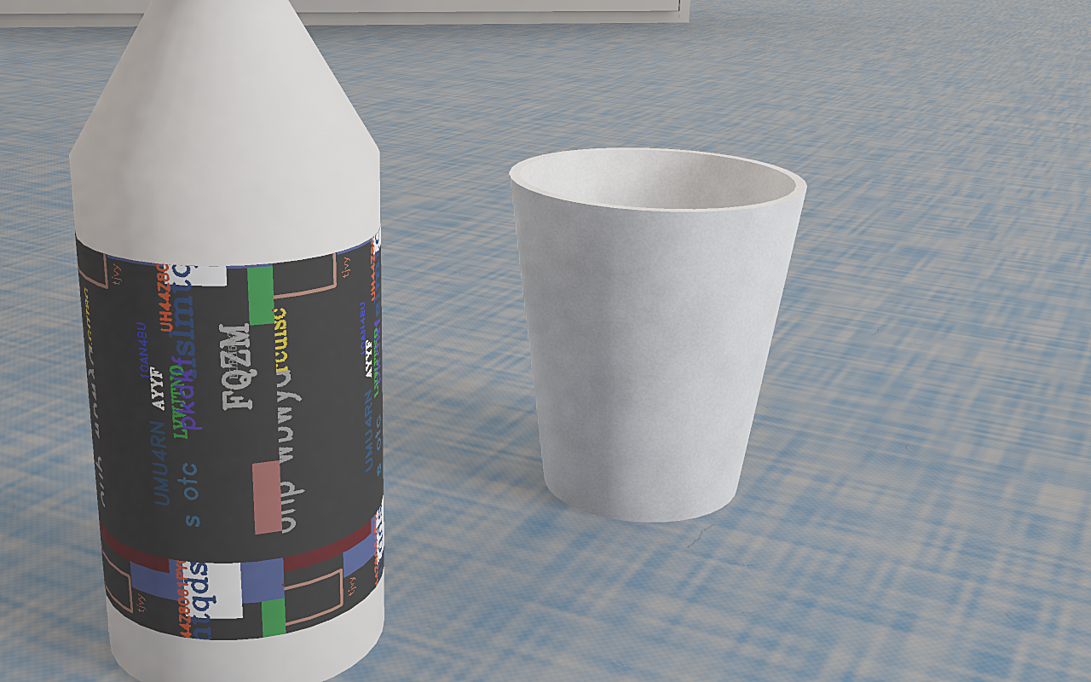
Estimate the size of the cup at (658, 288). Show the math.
Real size: about 11.6 cm
Endpoints: (658, 148), (658, 522)
Size in pixels = 522 - 148 = 374 px
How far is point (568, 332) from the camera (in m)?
0.377
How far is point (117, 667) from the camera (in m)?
0.316
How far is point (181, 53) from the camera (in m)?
0.273
